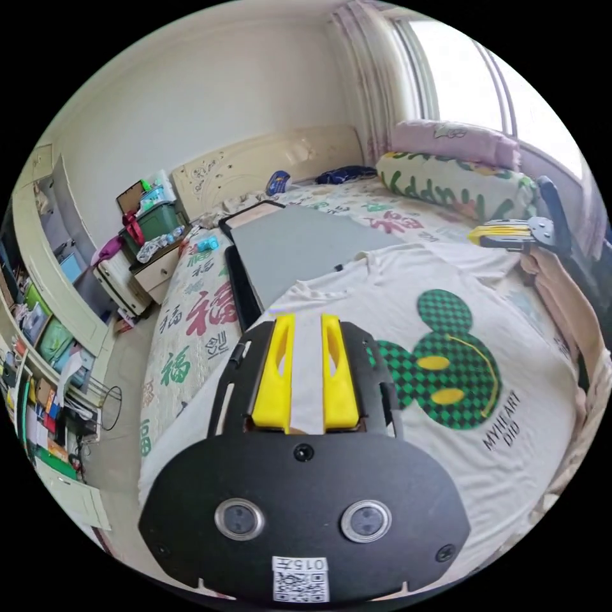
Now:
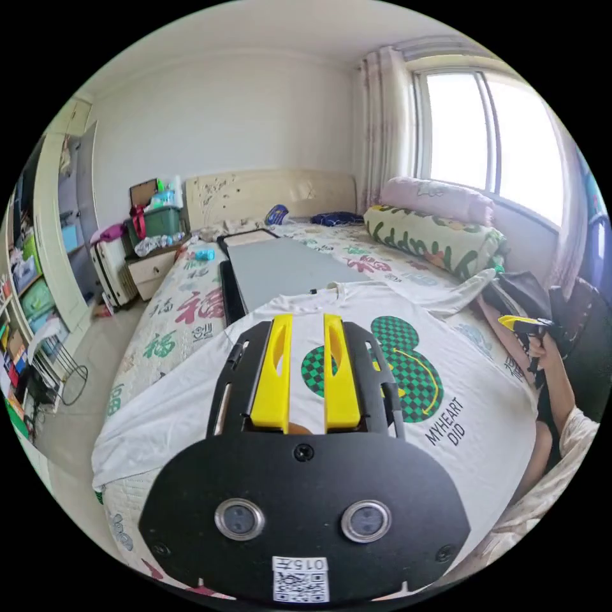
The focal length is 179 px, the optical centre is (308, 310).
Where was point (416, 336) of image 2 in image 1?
[469, 314]
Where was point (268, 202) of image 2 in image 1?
[266, 171]
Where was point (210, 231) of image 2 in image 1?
[209, 216]
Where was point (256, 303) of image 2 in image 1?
[272, 297]
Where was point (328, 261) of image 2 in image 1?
[348, 224]
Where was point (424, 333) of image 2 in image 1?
[477, 309]
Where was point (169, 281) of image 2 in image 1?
[175, 284]
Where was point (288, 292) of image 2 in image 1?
[308, 274]
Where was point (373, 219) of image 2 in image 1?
[387, 169]
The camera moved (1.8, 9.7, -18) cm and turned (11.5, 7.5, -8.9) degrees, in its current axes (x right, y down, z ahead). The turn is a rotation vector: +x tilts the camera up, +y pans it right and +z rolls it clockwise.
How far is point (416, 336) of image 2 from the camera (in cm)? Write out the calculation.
In image 1: (469, 314)
Lens distortion: too large to triangulate
Depth by eye ≈ 70.5 cm
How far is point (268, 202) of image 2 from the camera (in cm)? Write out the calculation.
In image 1: (266, 171)
Lens distortion: too large to triangulate
Depth by eye ≈ 309.1 cm
